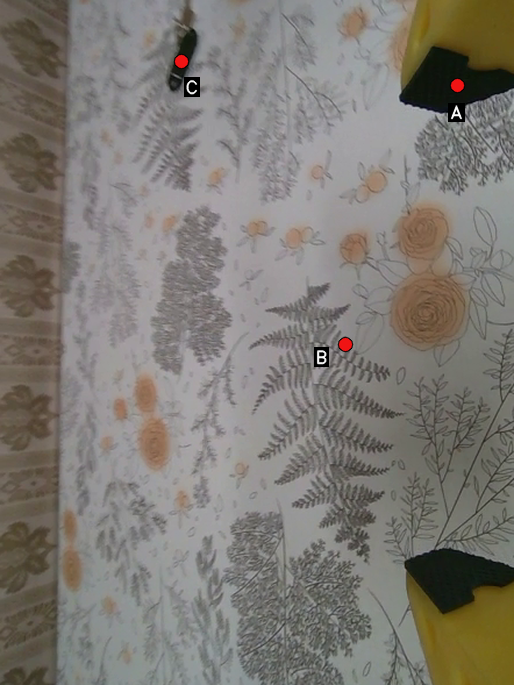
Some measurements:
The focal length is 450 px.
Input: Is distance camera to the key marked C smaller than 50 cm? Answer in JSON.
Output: {"result": true}
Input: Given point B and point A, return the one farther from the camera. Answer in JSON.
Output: {"result": "point B"}
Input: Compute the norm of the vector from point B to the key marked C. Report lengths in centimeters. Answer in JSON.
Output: {"result_cm": 28.3}
